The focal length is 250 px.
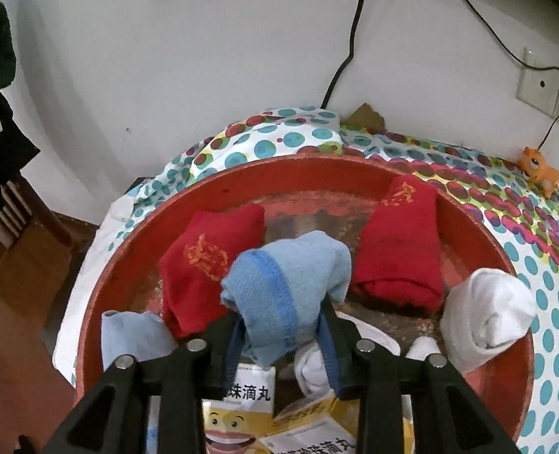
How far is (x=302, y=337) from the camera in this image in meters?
0.099

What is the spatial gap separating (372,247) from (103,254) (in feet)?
1.653

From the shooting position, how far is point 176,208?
204 mm

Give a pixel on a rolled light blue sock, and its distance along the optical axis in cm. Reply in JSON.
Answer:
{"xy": [287, 281], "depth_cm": 9.4}

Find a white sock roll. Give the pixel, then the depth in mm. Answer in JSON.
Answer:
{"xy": [483, 313], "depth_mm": 87}

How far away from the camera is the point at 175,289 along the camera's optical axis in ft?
0.438

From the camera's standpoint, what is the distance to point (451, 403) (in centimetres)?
4.4

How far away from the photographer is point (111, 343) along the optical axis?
0.374 ft

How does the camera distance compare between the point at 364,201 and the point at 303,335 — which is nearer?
the point at 303,335

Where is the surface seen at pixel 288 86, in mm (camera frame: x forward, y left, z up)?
(320, -13, 208)

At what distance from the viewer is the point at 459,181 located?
0.240 m

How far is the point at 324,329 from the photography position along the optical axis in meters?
0.090

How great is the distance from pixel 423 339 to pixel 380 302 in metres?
0.048

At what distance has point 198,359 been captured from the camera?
6.8 cm

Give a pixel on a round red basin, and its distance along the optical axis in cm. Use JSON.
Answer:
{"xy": [131, 245], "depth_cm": 17.6}

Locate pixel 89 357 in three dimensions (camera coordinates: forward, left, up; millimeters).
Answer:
(114, 133, -90)

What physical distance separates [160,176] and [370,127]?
15.26 inches

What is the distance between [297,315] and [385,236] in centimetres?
9.3

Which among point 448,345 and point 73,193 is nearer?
point 448,345

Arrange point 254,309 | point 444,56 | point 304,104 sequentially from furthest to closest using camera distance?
point 304,104 → point 444,56 → point 254,309
